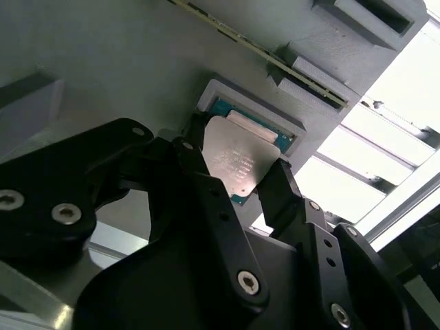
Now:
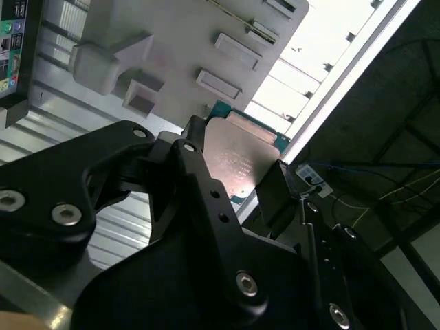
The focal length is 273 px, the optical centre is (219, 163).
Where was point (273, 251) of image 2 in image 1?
on the gripper
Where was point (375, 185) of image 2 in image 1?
hidden
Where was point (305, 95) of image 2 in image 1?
[378, 186]
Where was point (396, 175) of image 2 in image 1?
hidden
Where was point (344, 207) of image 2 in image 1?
hidden
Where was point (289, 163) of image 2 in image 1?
hidden
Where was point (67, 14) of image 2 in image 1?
out of view
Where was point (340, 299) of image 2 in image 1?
on the gripper
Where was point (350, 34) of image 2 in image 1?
out of view
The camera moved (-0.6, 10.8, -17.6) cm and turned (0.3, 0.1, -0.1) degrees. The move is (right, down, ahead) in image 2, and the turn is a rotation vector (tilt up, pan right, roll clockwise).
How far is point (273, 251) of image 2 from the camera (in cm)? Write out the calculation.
In image 1: it moves with the camera, so can't triangulate
Depth ≈ 8.6 cm
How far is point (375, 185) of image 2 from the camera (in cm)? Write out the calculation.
In image 1: hidden, so can't triangulate
Depth ≈ 139.7 cm
